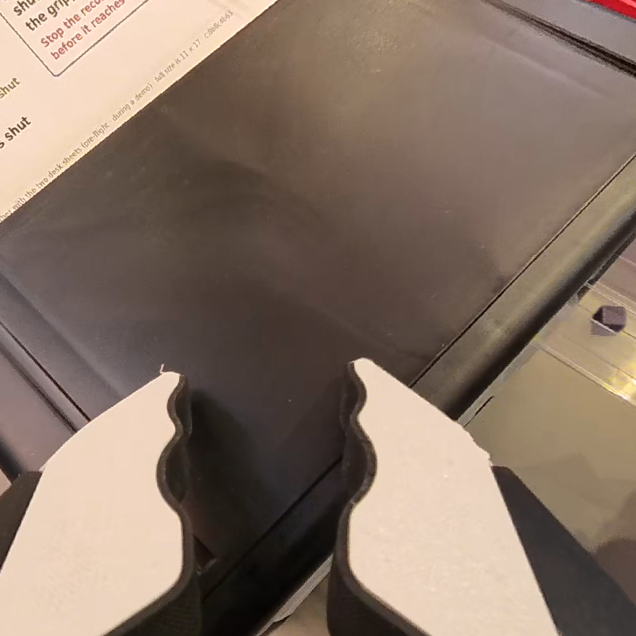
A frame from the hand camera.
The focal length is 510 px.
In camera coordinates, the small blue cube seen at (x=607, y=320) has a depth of 23 cm.
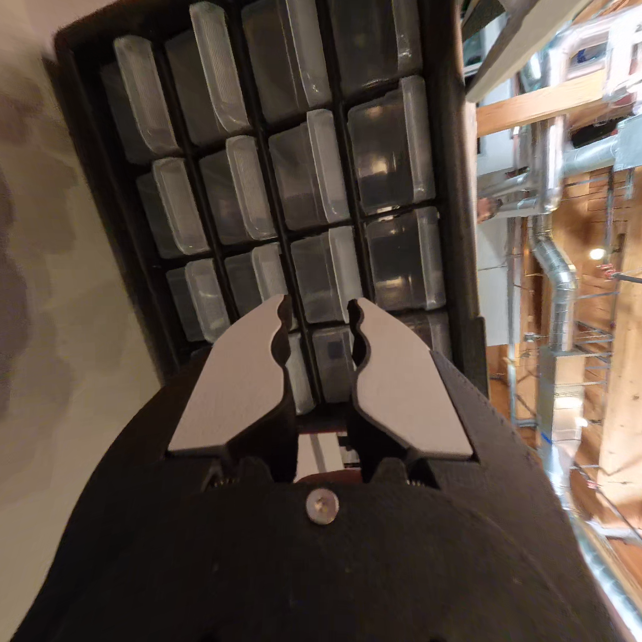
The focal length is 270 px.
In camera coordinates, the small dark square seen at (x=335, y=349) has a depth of 18 cm.
